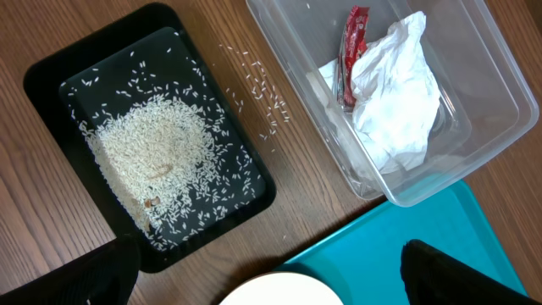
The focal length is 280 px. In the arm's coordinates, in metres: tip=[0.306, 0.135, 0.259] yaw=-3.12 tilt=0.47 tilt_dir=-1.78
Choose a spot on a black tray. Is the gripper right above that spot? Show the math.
Black tray: pixel (66, 67)
Spot straight below the gripper: (248, 180)
Offset right in the image ≈ -0.220 m
Offset up in the image ≈ 0.137 m
Image right, in the arm's axes = (cos(yaw), sin(yaw)) = (cos(-3.12), sin(-3.12)) = (-1.000, -0.022)
Image up, in the arm's axes = (-sin(yaw), cos(yaw)) = (0.022, -1.000)
Move = offset right × image right + offset up × image up = -0.220 × (-1.000, -0.022) + 0.137 × (0.022, -1.000) = (0.223, -0.132) m
New position = tip + move = (0.306, 0.135) + (0.223, -0.132) = (0.529, 0.003) m
Length of the move = √(0.223² + (-0.132)²) = 0.259 m
Lined up (within 0.02 m)? 0.259 ≥ 0.02, so no
